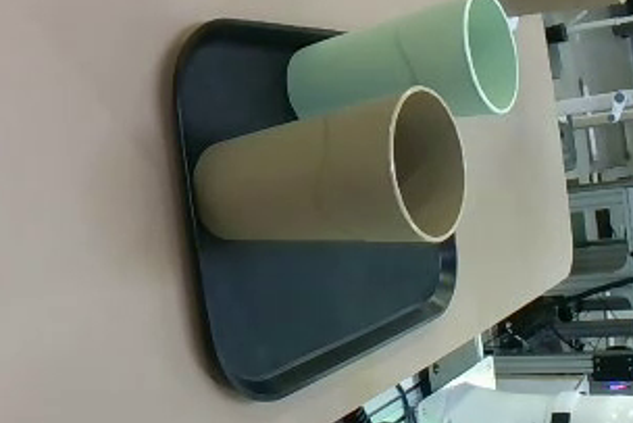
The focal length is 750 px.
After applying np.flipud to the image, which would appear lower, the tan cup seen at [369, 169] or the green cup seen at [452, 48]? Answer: the green cup
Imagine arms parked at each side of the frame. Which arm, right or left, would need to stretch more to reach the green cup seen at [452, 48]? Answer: left
